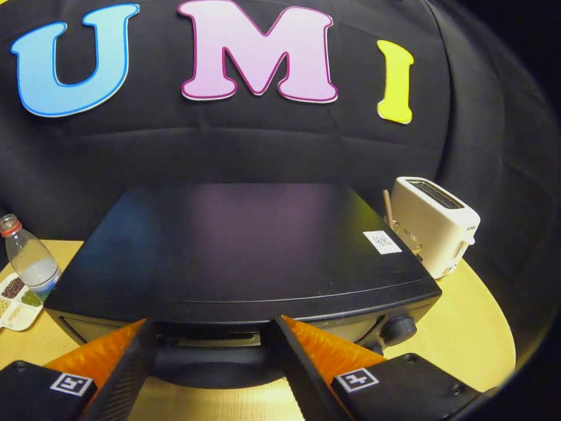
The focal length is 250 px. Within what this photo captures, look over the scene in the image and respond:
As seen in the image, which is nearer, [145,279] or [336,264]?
[145,279]

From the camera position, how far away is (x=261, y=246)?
0.707 ft

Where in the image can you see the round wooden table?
[473,334]

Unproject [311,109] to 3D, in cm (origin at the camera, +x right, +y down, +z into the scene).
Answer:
(9.1, -28.7, 57.5)

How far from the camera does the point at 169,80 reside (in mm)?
430

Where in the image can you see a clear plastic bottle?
(30, 256)

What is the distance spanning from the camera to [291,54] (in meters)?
0.480

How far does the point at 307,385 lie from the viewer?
7.9cm

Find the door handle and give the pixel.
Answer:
[214,367]

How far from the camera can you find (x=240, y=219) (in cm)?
25.4

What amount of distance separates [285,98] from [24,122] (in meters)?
0.677

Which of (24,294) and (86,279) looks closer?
(86,279)

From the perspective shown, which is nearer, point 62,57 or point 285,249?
point 285,249

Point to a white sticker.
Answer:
[383,242]

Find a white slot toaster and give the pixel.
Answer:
(436, 223)

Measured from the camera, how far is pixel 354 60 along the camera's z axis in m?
0.531

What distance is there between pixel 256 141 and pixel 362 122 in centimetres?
31.8

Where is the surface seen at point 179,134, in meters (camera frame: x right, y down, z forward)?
(-0.222, -0.204, 0.507)

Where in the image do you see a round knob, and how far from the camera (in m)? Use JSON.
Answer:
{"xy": [397, 328], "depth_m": 0.176}

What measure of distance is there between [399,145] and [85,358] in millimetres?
876

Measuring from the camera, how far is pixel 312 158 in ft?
2.131

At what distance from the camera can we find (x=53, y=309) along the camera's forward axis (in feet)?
0.350

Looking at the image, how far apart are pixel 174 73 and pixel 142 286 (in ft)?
1.670
